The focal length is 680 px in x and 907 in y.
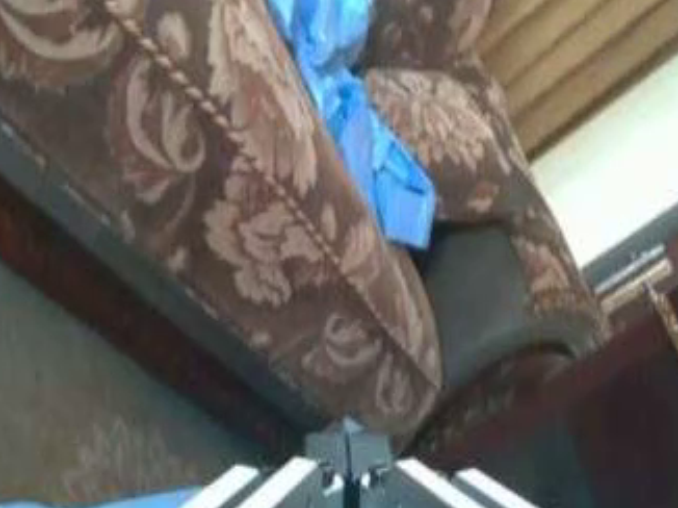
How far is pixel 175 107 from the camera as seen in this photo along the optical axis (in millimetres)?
758

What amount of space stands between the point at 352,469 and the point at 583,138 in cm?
277.1

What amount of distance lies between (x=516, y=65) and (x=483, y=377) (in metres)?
1.951

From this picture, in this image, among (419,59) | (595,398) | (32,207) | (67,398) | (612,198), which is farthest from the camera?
(612,198)

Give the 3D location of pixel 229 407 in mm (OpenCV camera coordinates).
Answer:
(-200, 207, 1230)

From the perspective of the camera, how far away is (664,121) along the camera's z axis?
253.9 cm

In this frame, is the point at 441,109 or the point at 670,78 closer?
the point at 441,109

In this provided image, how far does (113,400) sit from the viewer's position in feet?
3.653

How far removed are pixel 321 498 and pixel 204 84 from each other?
2.137 feet

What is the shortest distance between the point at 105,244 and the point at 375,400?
0.512m

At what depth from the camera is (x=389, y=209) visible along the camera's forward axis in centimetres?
122.6

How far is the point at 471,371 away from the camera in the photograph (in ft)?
4.435

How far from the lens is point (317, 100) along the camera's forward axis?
3.818ft

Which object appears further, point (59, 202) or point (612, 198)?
point (612, 198)

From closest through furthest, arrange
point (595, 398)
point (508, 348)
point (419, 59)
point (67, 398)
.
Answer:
point (595, 398)
point (67, 398)
point (508, 348)
point (419, 59)

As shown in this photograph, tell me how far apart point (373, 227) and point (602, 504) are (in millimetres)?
532

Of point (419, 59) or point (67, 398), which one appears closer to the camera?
point (67, 398)

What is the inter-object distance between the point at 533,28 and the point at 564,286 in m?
1.808

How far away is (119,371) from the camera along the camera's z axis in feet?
3.775

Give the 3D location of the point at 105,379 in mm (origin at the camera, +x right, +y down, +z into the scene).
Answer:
(-391, 156, 1115)

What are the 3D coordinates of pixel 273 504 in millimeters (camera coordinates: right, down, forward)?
(-15, 42, 154)

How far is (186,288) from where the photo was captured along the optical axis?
35.30 inches

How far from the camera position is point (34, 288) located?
104.0 centimetres
